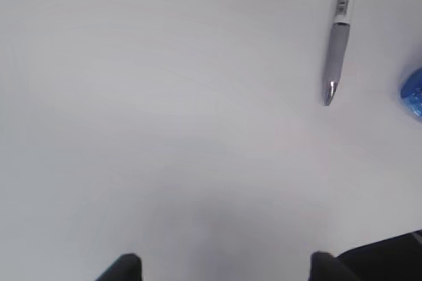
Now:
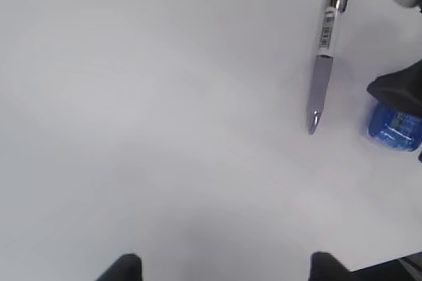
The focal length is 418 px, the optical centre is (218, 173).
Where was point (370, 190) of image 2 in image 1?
[387, 163]
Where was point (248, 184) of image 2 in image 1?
[262, 157]
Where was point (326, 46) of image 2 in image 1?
[343, 13]
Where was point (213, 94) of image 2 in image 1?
[226, 65]
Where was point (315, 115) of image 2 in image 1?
[332, 86]
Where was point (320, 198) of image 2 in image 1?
[335, 172]
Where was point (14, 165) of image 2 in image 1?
[26, 139]
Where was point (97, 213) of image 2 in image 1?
[110, 187]
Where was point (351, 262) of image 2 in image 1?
[366, 236]
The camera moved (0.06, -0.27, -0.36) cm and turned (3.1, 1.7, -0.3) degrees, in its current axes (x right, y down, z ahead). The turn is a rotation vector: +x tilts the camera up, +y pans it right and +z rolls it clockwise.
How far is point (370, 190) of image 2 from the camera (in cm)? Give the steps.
Match in image 1: (387, 163)
Lens distortion: small
With the camera's turn undone = (387, 163) rotated by (-3.1, -1.7, 0.3) degrees = (373, 186)
Disparity in y = 186 - 190 = -4 px, too small to triangulate
Depth by eye ~ 32.1 cm
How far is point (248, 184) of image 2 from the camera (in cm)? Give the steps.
Match in image 1: (262, 157)
Lens distortion: small
With the camera's turn undone = (262, 157) rotated by (-3.1, -1.7, 0.3) degrees = (249, 180)
Disparity in y = 180 - 184 = -4 px, too small to triangulate
Depth by eye ~ 30.4 cm
